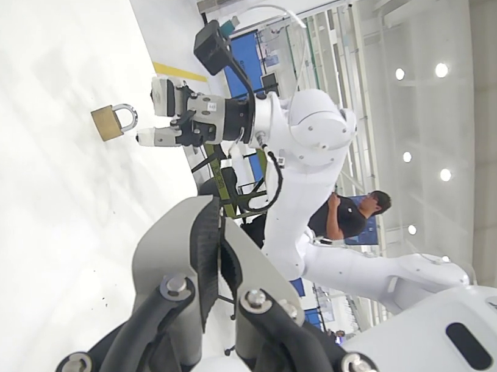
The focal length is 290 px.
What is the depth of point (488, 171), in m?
3.653
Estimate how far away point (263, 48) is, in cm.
480.1
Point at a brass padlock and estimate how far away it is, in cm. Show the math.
Location: (109, 126)
Endpoints: (110, 105), (121, 134)
Size in pixels = √((121 − 110)² + (134 − 105)²) = 31 px
Actual size ≈ 4.2 cm
Distance from the camera = focal length × actual size ÷ size in pixels = 290 × 4.2 ÷ 31 = 39.3 cm
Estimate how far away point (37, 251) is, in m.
0.274
